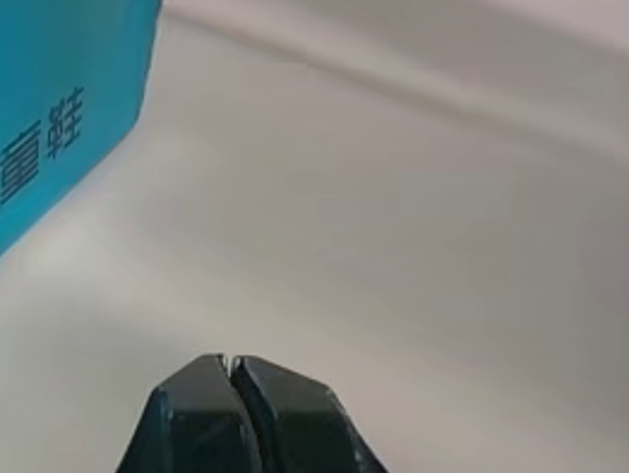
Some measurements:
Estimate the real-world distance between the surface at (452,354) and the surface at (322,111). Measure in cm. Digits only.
10.6
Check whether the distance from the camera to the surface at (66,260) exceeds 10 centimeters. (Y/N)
Y
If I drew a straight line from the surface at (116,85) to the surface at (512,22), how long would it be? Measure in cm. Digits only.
20.0
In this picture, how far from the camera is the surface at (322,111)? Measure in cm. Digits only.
32.6
